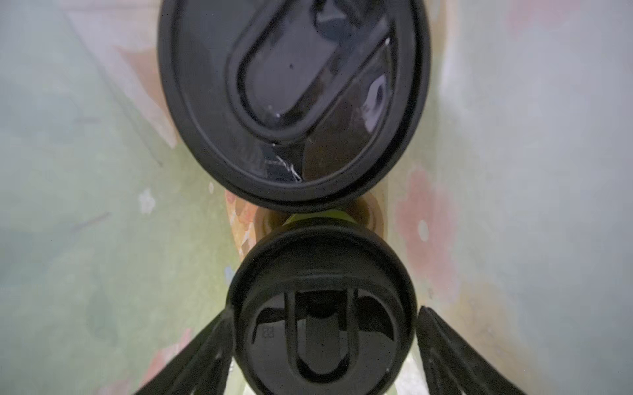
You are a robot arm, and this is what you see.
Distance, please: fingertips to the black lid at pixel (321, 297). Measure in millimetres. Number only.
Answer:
18
